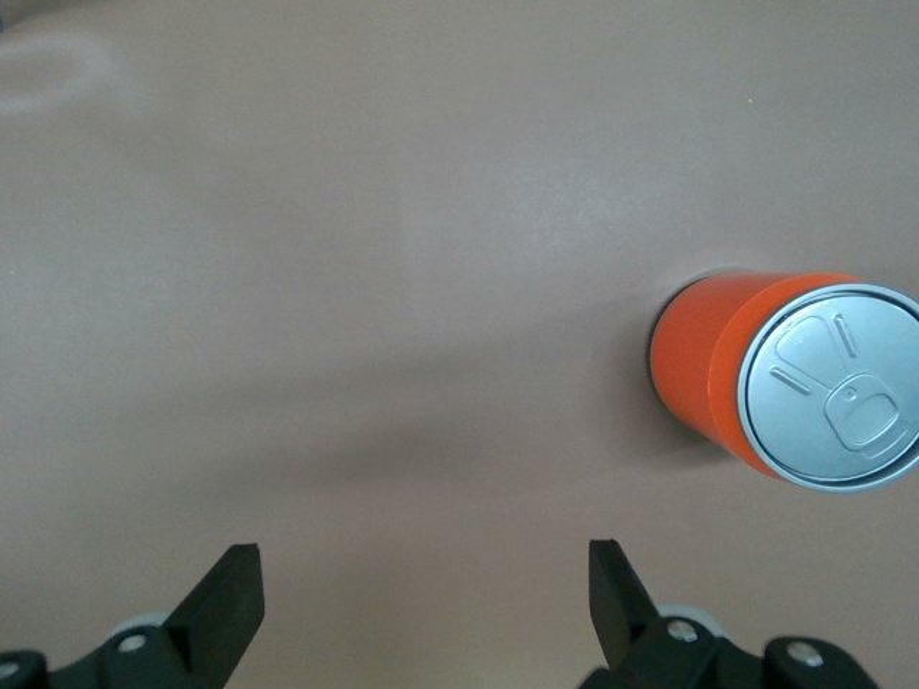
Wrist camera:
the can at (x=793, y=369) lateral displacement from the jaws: 27 centimeters right
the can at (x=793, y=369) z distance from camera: 42 centimeters
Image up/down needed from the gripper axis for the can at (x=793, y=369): Up
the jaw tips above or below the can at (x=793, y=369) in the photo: Below
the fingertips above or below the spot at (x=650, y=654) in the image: Above
